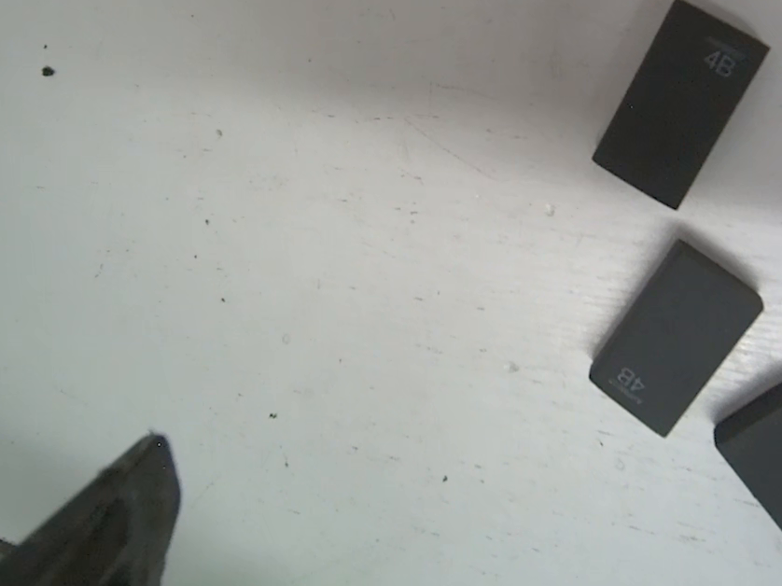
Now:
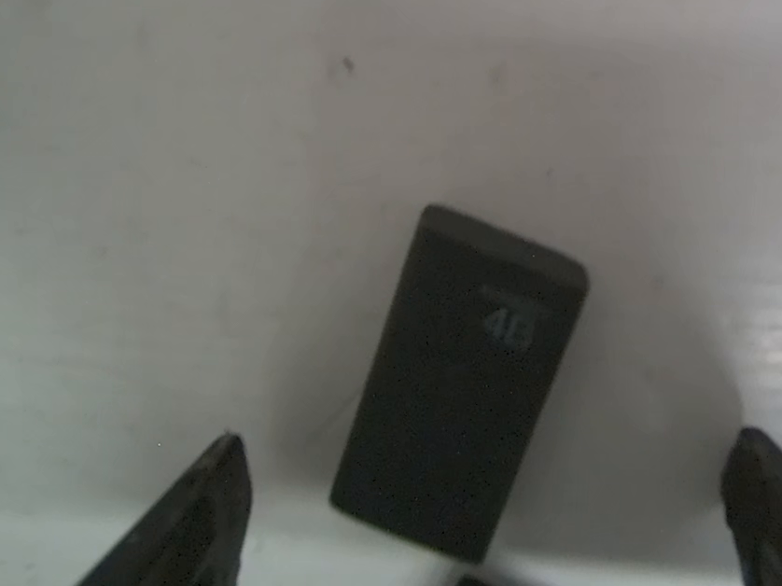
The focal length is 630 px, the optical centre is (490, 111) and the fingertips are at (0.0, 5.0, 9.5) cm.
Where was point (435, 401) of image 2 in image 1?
[667, 102]
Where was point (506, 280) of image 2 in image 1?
[722, 35]
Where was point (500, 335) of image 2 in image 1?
[713, 67]
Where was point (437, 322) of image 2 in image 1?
[676, 52]
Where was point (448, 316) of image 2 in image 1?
[684, 50]
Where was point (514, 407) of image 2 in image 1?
[715, 110]
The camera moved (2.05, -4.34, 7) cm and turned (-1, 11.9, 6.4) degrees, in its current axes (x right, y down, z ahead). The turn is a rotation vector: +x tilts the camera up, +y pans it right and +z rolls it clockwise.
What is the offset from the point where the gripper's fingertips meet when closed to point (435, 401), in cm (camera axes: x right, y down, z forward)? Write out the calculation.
In image 1: (667, 102)
Lens distortion: small
Without the rotation = (667, 102) rotated by (1, -11.9, -6.4) degrees = (529, 80)
Shift in y = 80 - 401 = -321 px
Pixels from centre = 80 - 111 = -31 px
Depth = (focal length * move down - pixels from centre * move ahead) / shift = (630 * (-4.34) - (-31) * 7) / (-321) = (-2734.2 - (-217)) / (-321) = -2517.2 / (-321) = 7.8 cm
Right of the camera: about -0.7 cm
Down from the camera: about 3.4 cm
Offset = (right, down, depth) - fingertips = (-0.7, 3.4, 7.8) - (0.0, 5.0, 9.5) = (-0.7, -1.6, -1.7) cm
Between the fingers? no
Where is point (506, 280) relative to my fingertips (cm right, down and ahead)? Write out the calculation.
In image 1: (722, 35)
Lens distortion: small
Without the rotation = (722, 35) rotated by (1, -11.9, -6.4) degrees = (573, 11)
Shift in y = 11 - 280 = -269 px
Pixels from centre = 11 - 111 = -100 px
Depth = (focal length * move down - pixels from centre * move ahead) / shift = (630 * (-4.34) - (-100) * 7) / (-269) = (-2734.2 - (-700)) / (-269) = -2034.2 / (-269) = 7.6 cm
Right of the camera = (x - centre x) * depth / focal length = (506 - 490) * 7.6 / 630 = 0.2 cm
Down from the camera = (y - centre y) * depth / focal length = (280 - 111) * 7.6 / 630 = 2.0 cm
Offset = (right, down, depth) - fingertips = (0.2, 2.0, 7.6) - (0.0, 5.0, 9.5) = (0.2, -3.0, -1.9) cm
Between the fingers? no
